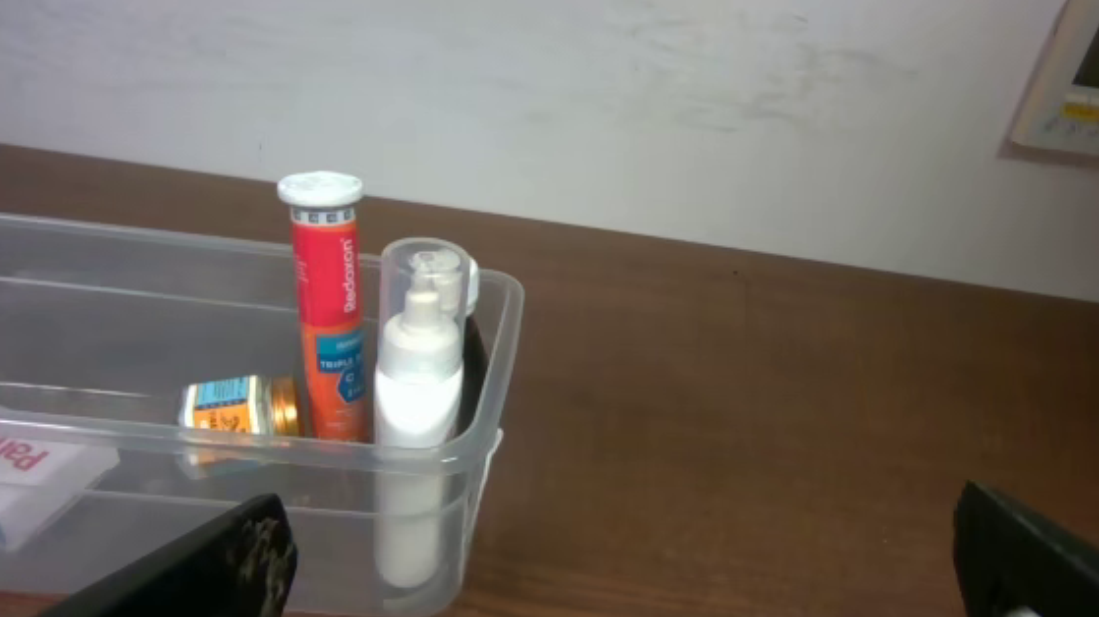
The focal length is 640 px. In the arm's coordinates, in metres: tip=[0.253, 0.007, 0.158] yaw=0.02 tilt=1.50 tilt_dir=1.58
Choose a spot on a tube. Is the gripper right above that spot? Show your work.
Tube: pixel (327, 303)
Where the gripper would land: below the picture
Error right in the picture: about -0.113 m
Error up in the picture: about 0.181 m
Picture right, in the arm's axes = (cos(yaw), sin(yaw)) = (cos(0.02), sin(0.02)) = (1.000, 0.020)
Picture up, in the arm's axes = (-sin(yaw), cos(yaw)) = (-0.020, 1.000)
Move = error right * picture right + error up * picture up = -0.113 * (1.000, 0.020) + 0.181 * (-0.020, 1.000) = (-0.117, 0.179) m
Goal = tip + move = (0.253, 0.007) + (-0.117, 0.179) = (0.136, 0.186) m
Length of the move = sqrt((-0.117)^2 + 0.179^2) = 0.214 m
Lined up (within 0.02 m)? 0.214 >= 0.02, so no
